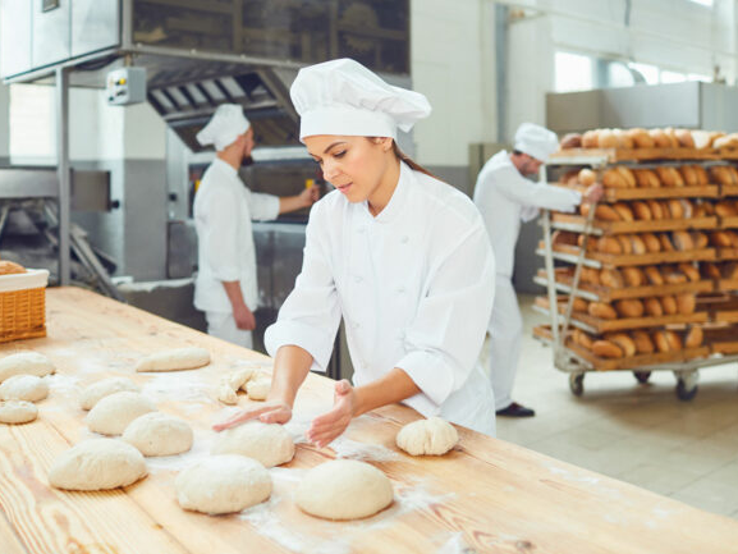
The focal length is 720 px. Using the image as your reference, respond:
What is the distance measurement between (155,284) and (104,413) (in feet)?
9.22

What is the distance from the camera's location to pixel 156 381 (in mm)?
1668

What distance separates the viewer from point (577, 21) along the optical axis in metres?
8.36

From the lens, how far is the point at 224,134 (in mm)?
3403

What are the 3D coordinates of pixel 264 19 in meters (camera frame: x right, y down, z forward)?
(-0.43, -1.06, 2.99)

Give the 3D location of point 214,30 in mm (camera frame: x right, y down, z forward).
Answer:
(-609, -971, 2859)

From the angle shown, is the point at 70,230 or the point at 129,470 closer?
the point at 129,470

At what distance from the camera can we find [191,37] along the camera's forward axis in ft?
9.15

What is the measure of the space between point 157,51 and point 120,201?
4434 millimetres

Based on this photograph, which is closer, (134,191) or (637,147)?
(637,147)

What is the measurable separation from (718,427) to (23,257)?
3634 mm

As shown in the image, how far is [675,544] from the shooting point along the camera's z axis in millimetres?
886

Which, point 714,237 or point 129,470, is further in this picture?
point 714,237

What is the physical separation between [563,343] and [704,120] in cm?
403

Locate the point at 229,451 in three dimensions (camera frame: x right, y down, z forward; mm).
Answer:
(-232, 289, 1209)

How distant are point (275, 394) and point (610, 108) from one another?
720cm

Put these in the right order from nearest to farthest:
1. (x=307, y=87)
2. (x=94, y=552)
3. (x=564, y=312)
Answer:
(x=94, y=552) → (x=307, y=87) → (x=564, y=312)

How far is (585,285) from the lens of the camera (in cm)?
419

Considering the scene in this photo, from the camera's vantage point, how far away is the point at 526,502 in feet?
3.33

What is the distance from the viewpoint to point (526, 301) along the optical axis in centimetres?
792

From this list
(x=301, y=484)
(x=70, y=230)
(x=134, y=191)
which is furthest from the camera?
(x=134, y=191)

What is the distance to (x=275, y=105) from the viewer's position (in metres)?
3.36

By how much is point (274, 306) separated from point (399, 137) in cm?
113
